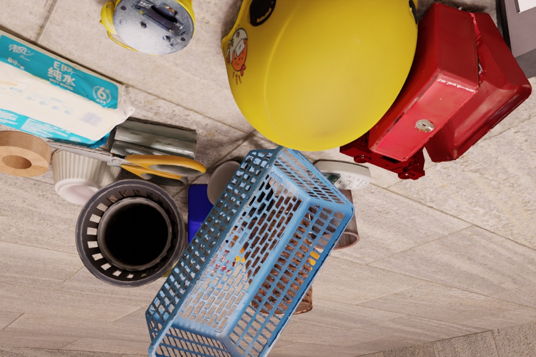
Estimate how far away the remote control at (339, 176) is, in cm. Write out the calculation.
Edges: (313, 165), (370, 173)
True span across the view ≈ 10.4 cm
Apparent span = sqrt((370 - 313)^2 + (173 - 165)^2) = 58 px
Focal length ≈ 470 px
Depth = focal length * true span / apparent span = 470 * 10.4 / 58 = 84.3 cm
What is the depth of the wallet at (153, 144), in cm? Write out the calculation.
Edges: (112, 138), (195, 154)
True span across the view ≈ 13.1 cm
Apparent span = sqrt((195 - 112)^2 + (154 - 138)^2) = 85 px
Depth = focal length * true span / apparent span = 470 * 13.1 / 85 = 72.4 cm
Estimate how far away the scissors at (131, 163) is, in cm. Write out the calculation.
Edges: (49, 146), (205, 168)
True span across the view ≈ 22.7 cm
Apparent span = sqrt((205 - 49)^2 + (168 - 146)^2) = 158 px
Depth = focal length * true span / apparent span = 470 * 22.7 / 158 = 67.5 cm
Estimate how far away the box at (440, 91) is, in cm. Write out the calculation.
Edges: (470, 13), (401, 161)
True span across the view ≈ 19.7 cm
Apparent span = sqrt((470 - 401)^2 + (161 - 13)^2) = 163 px
Depth = focal length * true span / apparent span = 470 * 19.7 / 163 = 56.8 cm
